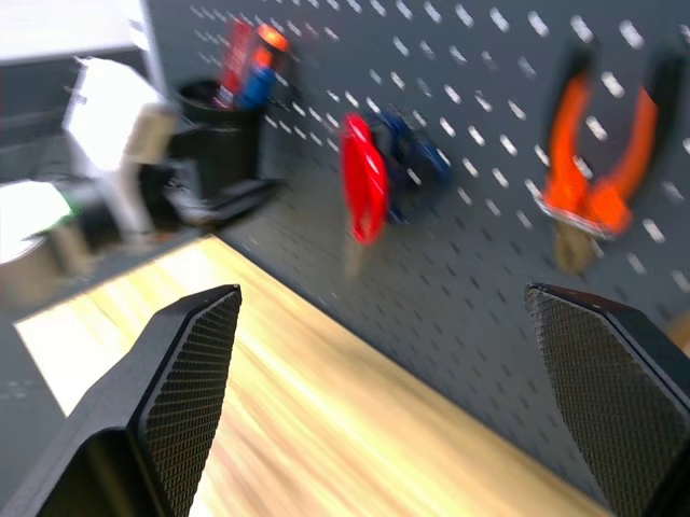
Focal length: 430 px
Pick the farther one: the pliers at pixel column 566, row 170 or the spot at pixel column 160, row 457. Of the pliers at pixel column 566, row 170 and the spot at pixel column 160, row 457, the one with the larger depth is the pliers at pixel column 566, row 170.
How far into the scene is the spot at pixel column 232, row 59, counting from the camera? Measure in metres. The spot at pixel column 232, row 59 lies at roughly 0.419 metres from the camera.
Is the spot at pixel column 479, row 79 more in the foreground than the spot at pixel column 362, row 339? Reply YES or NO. YES.
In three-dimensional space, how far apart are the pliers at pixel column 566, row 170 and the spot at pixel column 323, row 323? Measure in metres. A straight line from the pliers at pixel column 566, row 170 to the spot at pixel column 323, row 323 would be 0.349 metres long.
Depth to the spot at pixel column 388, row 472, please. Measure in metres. Along the camera's viewing axis, the spot at pixel column 388, row 472 is 0.375 metres out.
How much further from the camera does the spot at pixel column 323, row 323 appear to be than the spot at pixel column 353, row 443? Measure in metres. The difference in camera distance, the spot at pixel column 323, row 323 minus the spot at pixel column 353, row 443, is 0.118 metres.
